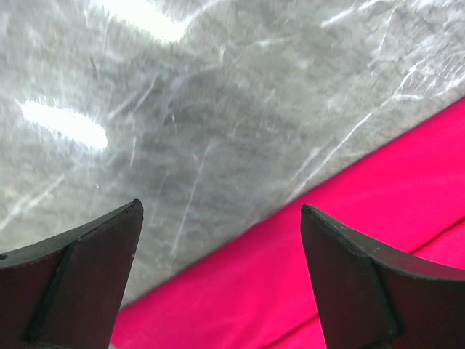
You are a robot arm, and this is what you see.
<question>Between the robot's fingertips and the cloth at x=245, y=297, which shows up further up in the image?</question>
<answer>The robot's fingertips.</answer>
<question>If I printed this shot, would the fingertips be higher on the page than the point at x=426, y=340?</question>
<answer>Yes.</answer>
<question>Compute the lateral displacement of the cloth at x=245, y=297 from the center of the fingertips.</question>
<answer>Right by 1.9 cm.</answer>
